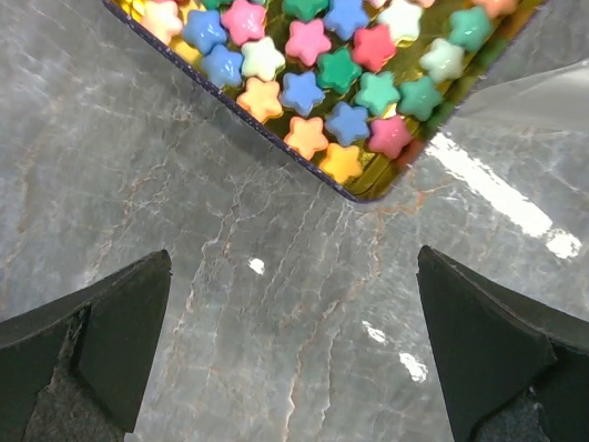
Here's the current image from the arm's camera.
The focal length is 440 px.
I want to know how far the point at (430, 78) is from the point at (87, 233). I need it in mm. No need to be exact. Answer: That's roughly 216 mm.
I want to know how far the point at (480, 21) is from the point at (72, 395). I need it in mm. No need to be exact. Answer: That's roughly 246 mm.
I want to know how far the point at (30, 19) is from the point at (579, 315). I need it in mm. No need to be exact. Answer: That's roughly 369 mm.
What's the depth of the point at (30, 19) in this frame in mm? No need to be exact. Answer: About 240 mm from the camera.
